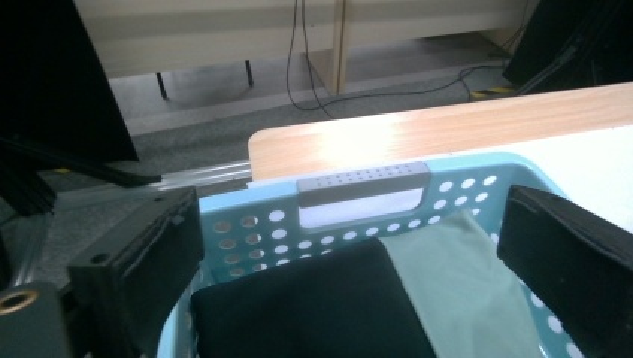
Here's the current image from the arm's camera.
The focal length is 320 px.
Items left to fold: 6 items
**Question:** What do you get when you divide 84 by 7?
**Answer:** Dividing 84 by 7 gives 12.

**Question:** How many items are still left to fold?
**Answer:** There are 6 items left to fold.

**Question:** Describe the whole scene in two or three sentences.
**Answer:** A plastic basket with round holes and a grey handle holds a black fabric item and a pale green one, with dark gripper jaws on either side. It sits by a surface with a light wood-coloured part and a white part. Behind it are pale wooden furniture panels, a grey floor and some loose dark cables.

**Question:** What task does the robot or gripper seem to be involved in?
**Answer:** It seems to be handling folded cloths in a basket, perhaps packing or unpacking them.

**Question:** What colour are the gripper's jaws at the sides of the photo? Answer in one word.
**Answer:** Black

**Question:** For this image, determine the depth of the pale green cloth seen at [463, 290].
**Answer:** About 14.5 cm

